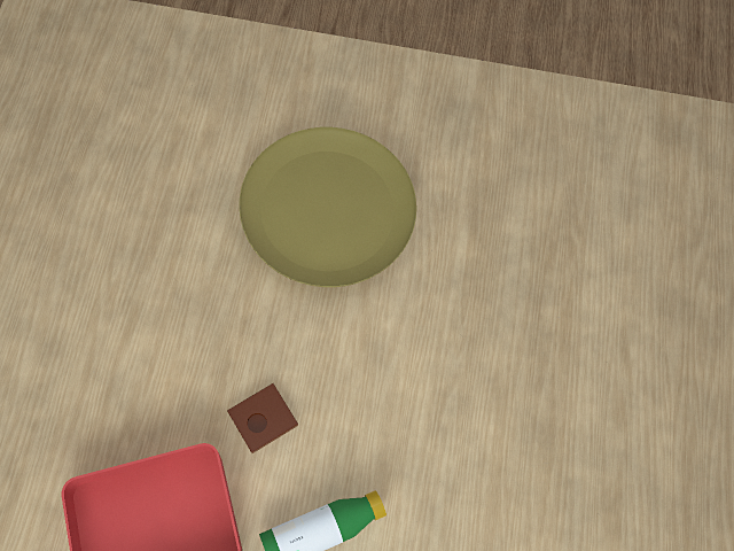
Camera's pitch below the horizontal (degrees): 68
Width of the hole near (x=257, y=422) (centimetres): 2.3
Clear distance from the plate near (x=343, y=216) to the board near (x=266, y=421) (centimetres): 12.9
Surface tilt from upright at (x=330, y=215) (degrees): 90
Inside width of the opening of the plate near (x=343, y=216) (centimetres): 22.8
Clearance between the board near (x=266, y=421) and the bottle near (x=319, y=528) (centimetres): 8.8
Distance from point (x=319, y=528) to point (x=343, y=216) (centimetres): 39.7
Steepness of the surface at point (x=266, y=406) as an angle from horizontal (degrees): 0
